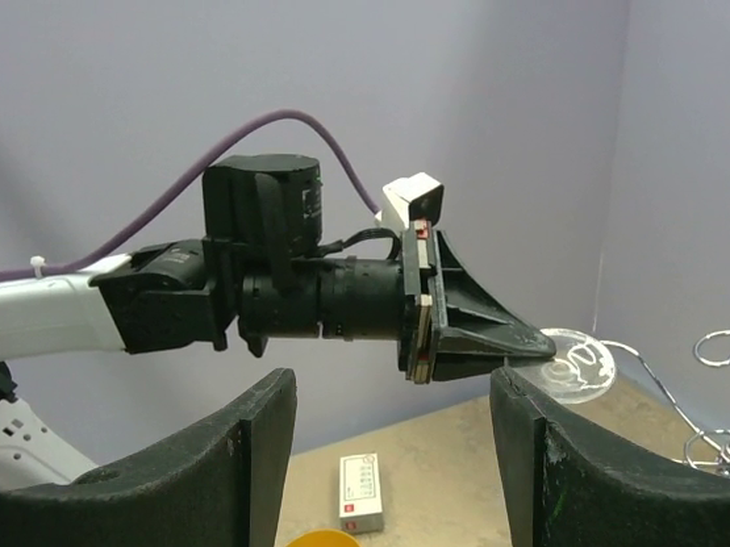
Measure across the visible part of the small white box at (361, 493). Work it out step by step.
Physical size ≈ 5.5 cm
Edges: (340, 493), (380, 493)
Apparent size = 380 − 340 = 40 px
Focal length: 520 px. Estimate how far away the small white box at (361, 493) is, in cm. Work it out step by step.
Distance from the camera = focal length × physical size ÷ apparent size = 520 × 5.5 ÷ 40 = 71.5 cm
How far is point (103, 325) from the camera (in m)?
0.347
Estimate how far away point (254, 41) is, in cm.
62.5
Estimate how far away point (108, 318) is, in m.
0.344
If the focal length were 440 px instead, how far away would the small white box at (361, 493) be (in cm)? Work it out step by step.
Distance from the camera = focal length × physical size ÷ apparent size = 440 × 5.5 ÷ 40 = 60.5 cm
